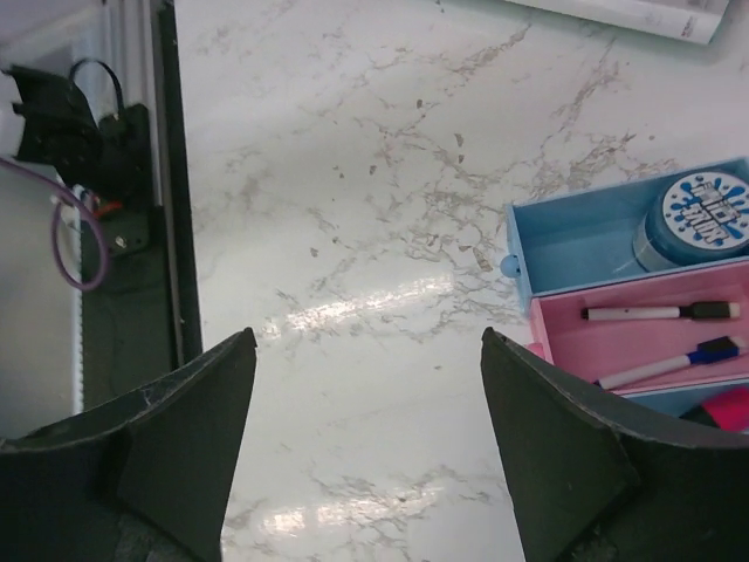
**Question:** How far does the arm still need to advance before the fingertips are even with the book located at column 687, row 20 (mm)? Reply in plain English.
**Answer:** The forward distance from the fingertips along the tool axis to the book located at column 687, row 20 is 333 mm.

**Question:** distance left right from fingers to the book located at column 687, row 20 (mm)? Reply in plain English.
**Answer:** The left/right displacement of the book located at column 687, row 20 relative to the tool tip is 270 mm to the right.

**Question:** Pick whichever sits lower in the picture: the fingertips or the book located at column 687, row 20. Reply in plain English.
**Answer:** In the picture, the fingertips appear lower than the book located at column 687, row 20.

